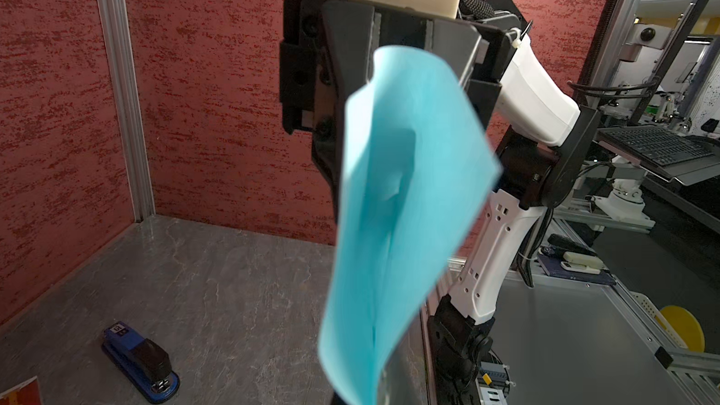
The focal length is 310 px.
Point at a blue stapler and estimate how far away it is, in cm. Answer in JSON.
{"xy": [137, 356], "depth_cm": 45.5}
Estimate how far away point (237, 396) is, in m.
0.475
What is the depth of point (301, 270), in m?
0.727
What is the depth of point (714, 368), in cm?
63.4
